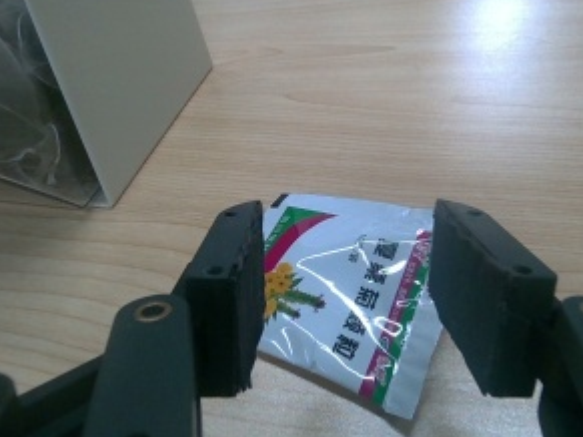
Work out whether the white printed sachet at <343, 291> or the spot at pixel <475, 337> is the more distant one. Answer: The white printed sachet at <343, 291>, it's more distant.
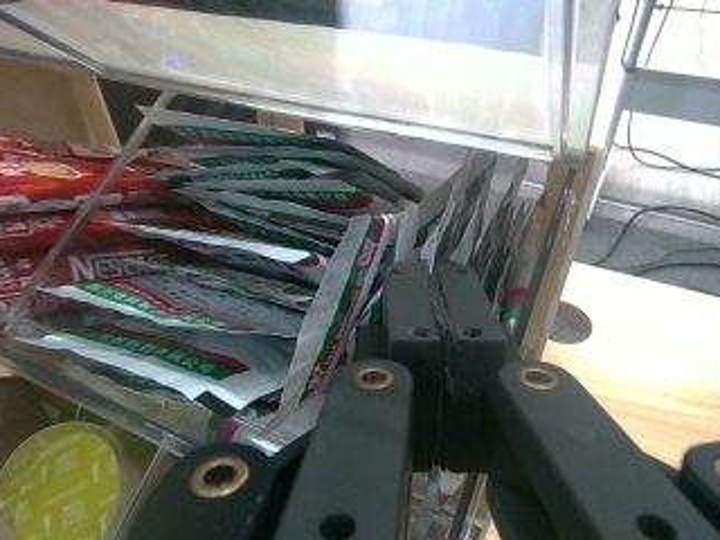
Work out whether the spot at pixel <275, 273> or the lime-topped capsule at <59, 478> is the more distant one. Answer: The lime-topped capsule at <59, 478>, it's more distant.
